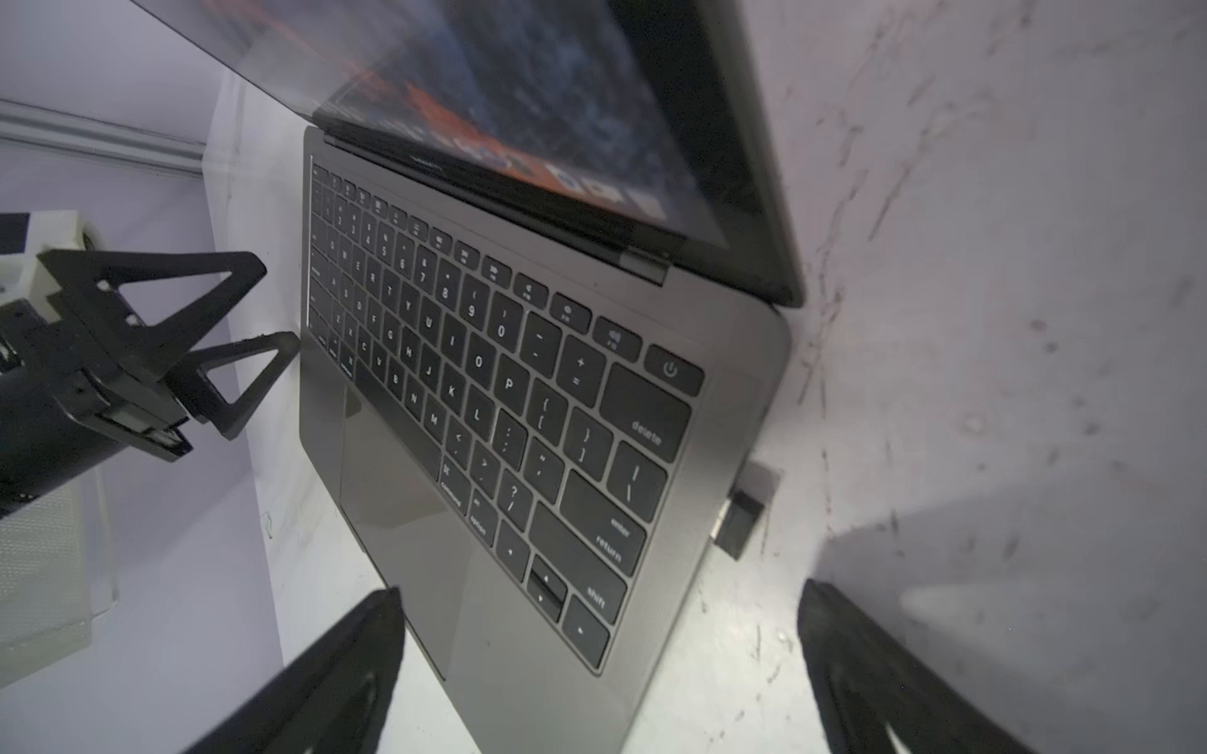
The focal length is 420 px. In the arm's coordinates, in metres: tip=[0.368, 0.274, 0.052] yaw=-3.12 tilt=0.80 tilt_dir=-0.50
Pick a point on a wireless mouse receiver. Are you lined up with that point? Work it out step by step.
Wireless mouse receiver: at (740, 516)
Where the gripper would land if lowered vertically: (668, 557)
Error right in the picture ≈ 0.017 m
Error up in the picture ≈ 0.015 m
Picture right, in the arm's axes = (cos(yaw), sin(yaw)) = (cos(-3.12), sin(-3.12)) = (-1.000, -0.022)
Picture up, in the arm's axes = (-sin(yaw), cos(yaw)) = (0.022, -1.000)
Move = error right × picture right + error up × picture up = 0.017 × (-1.000, -0.022) + 0.015 × (0.022, -1.000) = (-0.017, -0.015) m
Goal = tip + move = (0.368, 0.274) + (-0.017, -0.015) = (0.351, 0.259) m
Length of the move = √((-0.017)² + (-0.015)²) = 0.023 m
Lined up (within 0.02 m)? 0.023 ≥ 0.02, so no
